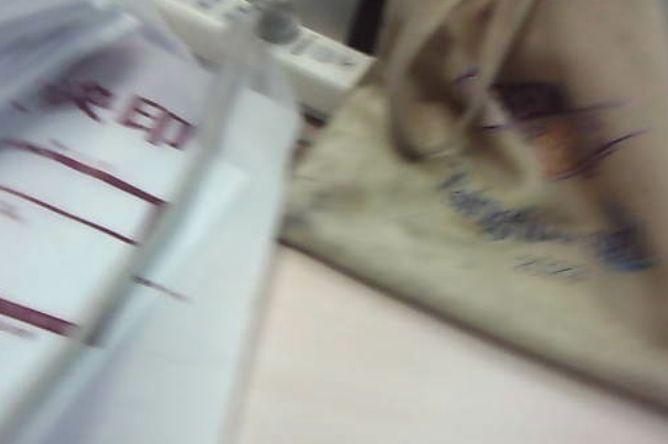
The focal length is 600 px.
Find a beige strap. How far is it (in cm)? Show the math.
Location: (429, 128)
Endpoints: (397, 37), (491, 82)
Size in the image = √((491 − 397)² + (82 − 37)²) = 104 px
Real size ≈ 6.9 cm
Depth = focal length × real size / size in the image = 600 × 6.9 / 104 = 39.8 cm
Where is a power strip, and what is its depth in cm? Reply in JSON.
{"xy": [323, 69], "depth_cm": 42.5}
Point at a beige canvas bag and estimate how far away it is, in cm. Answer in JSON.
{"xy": [505, 181], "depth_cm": 41.3}
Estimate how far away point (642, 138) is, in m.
0.359
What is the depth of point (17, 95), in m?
0.280
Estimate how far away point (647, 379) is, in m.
0.317
